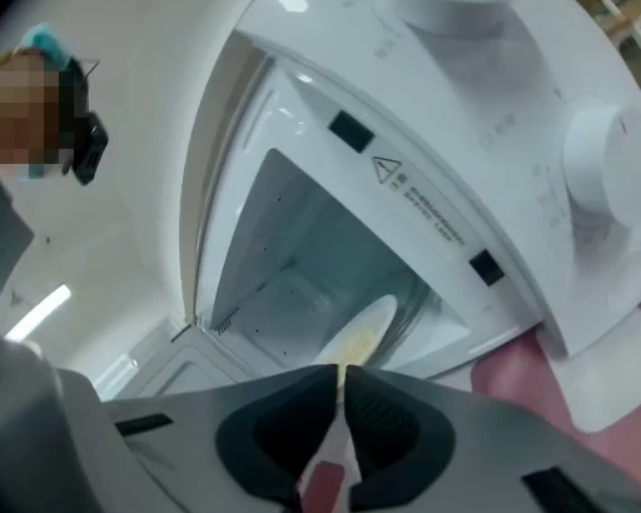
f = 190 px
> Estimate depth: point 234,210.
Around 13.1cm.
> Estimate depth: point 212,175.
Around 12.3cm.
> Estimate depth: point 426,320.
Around 14.6cm.
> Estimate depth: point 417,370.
Around 13.6cm.
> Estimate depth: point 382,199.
Around 8.8cm.
